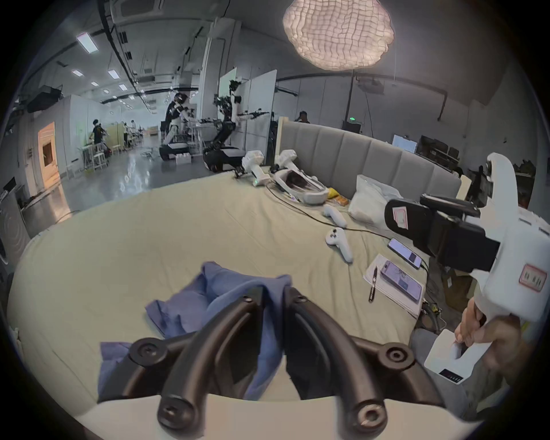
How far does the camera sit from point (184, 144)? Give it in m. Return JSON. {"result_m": 3.053}
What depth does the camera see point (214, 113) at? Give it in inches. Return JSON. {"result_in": 170.9}
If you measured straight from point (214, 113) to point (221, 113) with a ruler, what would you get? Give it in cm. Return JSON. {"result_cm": 294.3}
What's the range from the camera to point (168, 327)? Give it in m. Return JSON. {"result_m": 0.219}
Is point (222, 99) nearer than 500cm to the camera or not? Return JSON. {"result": true}
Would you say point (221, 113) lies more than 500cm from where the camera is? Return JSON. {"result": false}
